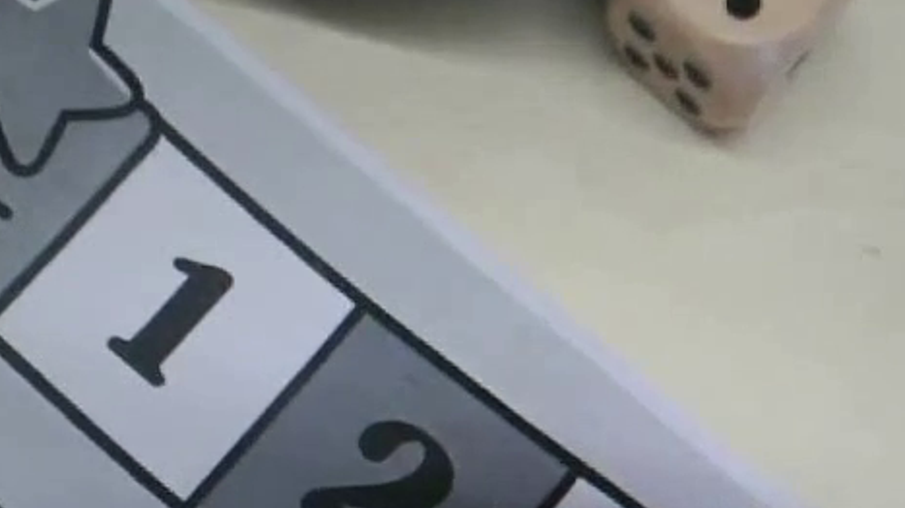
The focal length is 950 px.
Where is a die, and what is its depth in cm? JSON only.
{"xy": [710, 28], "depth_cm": 13.9}
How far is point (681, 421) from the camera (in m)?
0.160
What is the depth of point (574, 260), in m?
0.164
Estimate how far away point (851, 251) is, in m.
0.164
